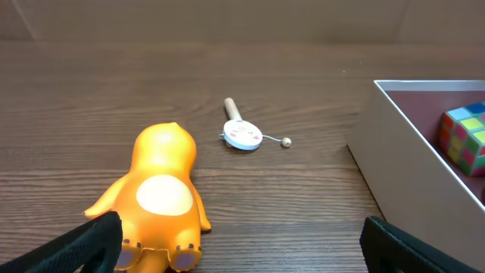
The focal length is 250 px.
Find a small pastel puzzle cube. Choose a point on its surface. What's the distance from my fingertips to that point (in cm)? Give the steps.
Where the fingertips would meet: pixel (241, 224), depth ≈ 9.5 cm
Small pastel puzzle cube: pixel (462, 133), depth ≈ 26.3 cm
Forward = object depth − fingertip depth = 26.3 − 9.5 = 16.8 cm
Right of the fingertips ≈ 23.7 cm
Down from the fingertips ≈ -3.7 cm
Straight-line distance = √(forward² + right² + down²) = √(16.8² + 23.7² + (-3.7)²) = 29.3 cm
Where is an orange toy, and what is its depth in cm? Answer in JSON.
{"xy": [154, 197], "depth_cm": 16.6}
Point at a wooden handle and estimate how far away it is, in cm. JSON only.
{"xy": [233, 113], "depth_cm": 33.5}
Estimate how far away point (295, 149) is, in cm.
30.5
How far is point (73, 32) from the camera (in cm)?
52.7
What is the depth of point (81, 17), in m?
0.51
